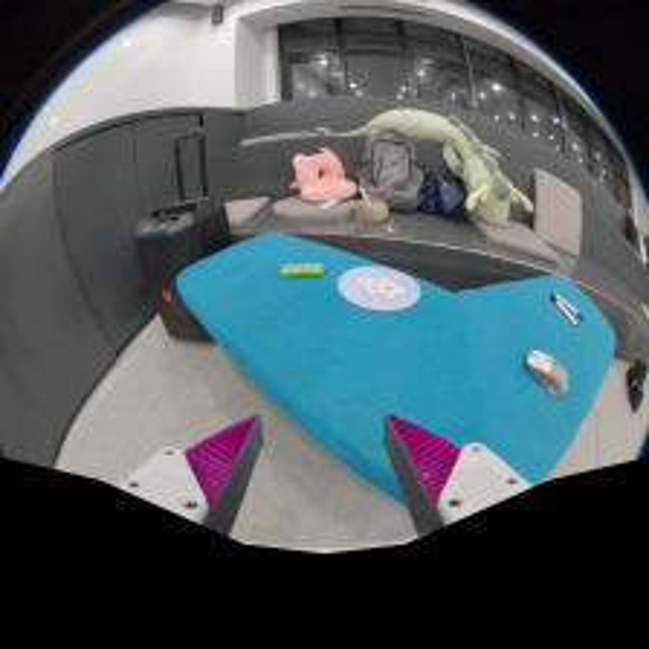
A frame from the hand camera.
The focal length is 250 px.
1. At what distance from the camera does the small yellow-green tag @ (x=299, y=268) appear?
About 65.4 centimetres
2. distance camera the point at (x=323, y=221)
About 104.0 centimetres
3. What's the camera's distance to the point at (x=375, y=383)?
About 39.2 centimetres
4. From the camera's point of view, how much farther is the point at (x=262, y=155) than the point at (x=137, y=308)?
About 19.6 centimetres
